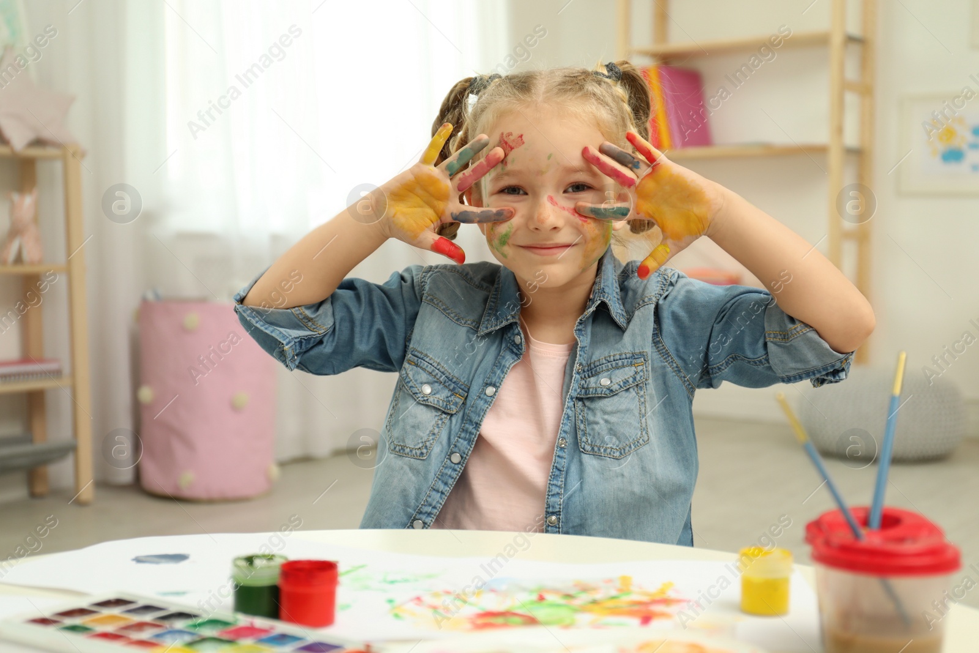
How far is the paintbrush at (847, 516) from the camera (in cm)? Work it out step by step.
Edges: (778, 393), (910, 625)
Real span across the view ≈ 17.4 cm
Apparent span = √((910 - 778)² + (625 - 393)²) = 267 px
Focal length ≈ 2190 px
Depth = focal length × real span / apparent span = 2190 × 17.4 / 267 = 142.7 cm
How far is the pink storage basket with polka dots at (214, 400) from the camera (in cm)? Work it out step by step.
Edges: (206, 301), (206, 500)
Real span across the view ≈ 33.6 cm
Apparent span = 500 - 301 = 199 px
Depth = focal length × real span / apparent span = 2190 × 33.6 / 199 = 369.8 cm
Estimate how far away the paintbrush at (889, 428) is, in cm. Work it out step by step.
Edges: (902, 352), (873, 529)
Real span across the view ≈ 11.8 cm
Apparent span = √((902 - 873)² + (529 - 352)²) = 179 px
Depth = focal length × real span / apparent span = 2190 × 11.8 / 179 = 144.4 cm
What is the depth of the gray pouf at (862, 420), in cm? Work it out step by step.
Edges: (799, 414), (966, 414)
Real span across the view ≈ 34.0 cm
Apparent span = 966 - 799 = 167 px
Depth = focal length × real span / apparent span = 2190 × 34.0 / 167 = 445.9 cm
